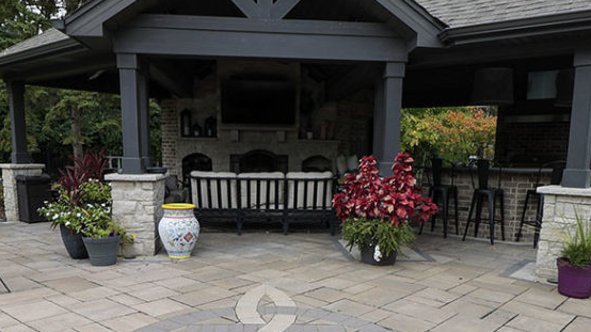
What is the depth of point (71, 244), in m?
5.312
